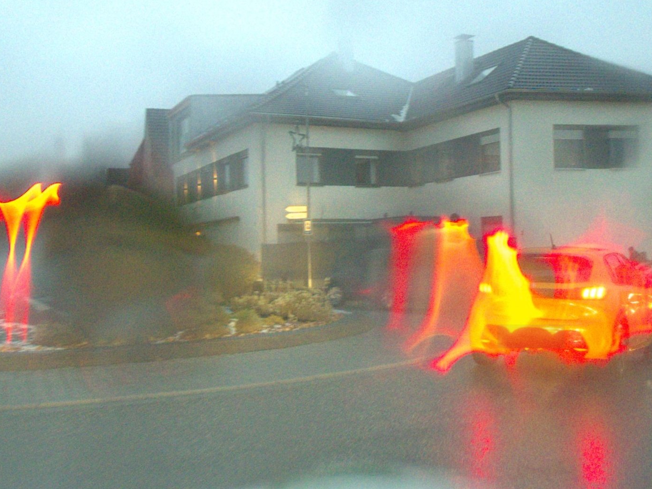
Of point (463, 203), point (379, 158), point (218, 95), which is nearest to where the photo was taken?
point (463, 203)

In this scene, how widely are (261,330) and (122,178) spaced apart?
1632 inches

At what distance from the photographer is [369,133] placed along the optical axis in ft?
120

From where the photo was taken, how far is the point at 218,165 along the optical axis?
3929cm

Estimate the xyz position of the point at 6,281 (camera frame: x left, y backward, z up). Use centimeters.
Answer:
(561, -1319, -62)

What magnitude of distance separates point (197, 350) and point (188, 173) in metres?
35.8

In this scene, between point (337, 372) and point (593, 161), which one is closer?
point (337, 372)

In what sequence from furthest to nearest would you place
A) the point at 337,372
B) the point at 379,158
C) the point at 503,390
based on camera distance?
the point at 379,158 → the point at 337,372 → the point at 503,390

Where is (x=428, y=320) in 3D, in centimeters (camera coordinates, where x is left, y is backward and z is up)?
(-204, -1533, -145)

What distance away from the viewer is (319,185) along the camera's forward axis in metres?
35.5

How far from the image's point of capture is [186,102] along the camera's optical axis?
43242 millimetres

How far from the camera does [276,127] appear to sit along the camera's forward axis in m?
34.6

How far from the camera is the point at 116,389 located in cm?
750

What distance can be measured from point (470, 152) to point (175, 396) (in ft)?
89.5

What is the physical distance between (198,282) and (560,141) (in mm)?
23374

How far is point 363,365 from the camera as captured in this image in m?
9.26

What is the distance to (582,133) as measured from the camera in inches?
1218

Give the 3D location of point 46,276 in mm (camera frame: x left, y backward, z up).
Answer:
(5479, -14751, -589)

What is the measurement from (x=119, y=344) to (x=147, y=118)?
4856cm

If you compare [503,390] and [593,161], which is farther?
[593,161]

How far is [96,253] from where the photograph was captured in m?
12.8

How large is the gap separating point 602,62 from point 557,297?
2721 centimetres

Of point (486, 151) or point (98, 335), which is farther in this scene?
point (486, 151)
